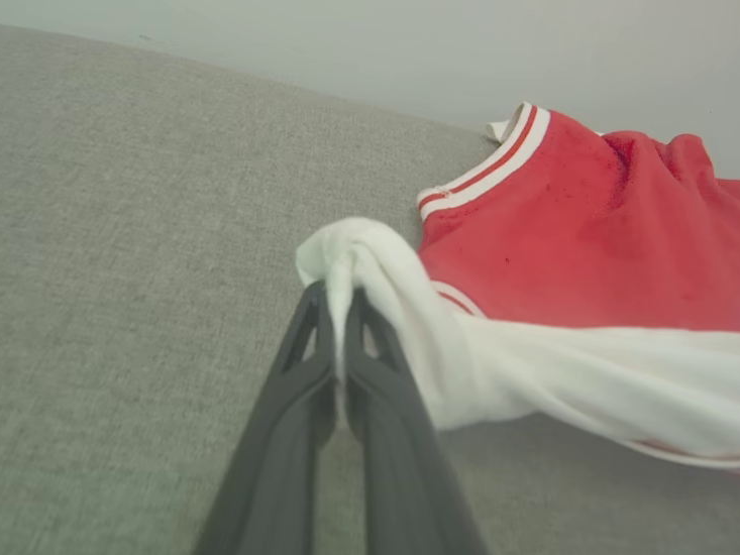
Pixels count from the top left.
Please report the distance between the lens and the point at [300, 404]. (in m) 0.07 m
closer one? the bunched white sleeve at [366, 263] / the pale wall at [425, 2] the bunched white sleeve
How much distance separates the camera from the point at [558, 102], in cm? 48 cm
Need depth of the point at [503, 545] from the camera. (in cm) 14 cm
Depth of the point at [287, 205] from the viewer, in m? 0.22 m
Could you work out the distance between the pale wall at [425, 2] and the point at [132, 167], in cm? 33 cm
